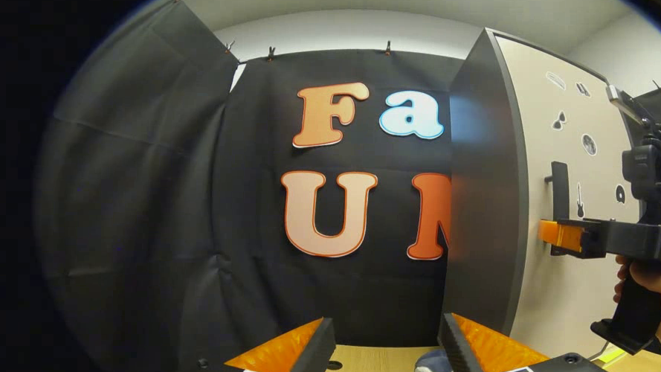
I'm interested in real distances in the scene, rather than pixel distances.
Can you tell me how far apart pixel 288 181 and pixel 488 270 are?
2.225ft

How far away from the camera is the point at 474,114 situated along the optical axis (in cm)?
43.2

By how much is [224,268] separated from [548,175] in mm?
941

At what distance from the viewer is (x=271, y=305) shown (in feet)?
2.536

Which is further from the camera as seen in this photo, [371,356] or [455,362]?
[371,356]

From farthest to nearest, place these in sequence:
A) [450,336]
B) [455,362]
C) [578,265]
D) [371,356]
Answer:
[371,356], [578,265], [450,336], [455,362]

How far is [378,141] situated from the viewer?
799mm

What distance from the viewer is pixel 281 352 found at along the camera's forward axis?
0.092 m

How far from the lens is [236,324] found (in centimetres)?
70.4

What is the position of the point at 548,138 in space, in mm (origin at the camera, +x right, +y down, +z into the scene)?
(323, -99, 245)

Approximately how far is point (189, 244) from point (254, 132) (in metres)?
0.514

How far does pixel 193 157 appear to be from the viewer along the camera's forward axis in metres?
0.760

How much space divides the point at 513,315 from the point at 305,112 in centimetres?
91.1

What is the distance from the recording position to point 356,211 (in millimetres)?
748

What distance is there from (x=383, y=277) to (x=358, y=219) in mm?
226

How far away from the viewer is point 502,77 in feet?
0.940

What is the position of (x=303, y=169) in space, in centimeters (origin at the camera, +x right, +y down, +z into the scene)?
(-9.5, -6.7, 82.8)

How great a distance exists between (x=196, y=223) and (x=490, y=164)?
857mm

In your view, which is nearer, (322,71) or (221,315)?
(221,315)

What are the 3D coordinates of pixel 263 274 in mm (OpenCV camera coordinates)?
(-258, 349, 790)

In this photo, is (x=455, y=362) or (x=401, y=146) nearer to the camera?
(x=455, y=362)

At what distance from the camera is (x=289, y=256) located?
777 mm

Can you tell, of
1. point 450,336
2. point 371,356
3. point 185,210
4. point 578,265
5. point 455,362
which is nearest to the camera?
point 455,362
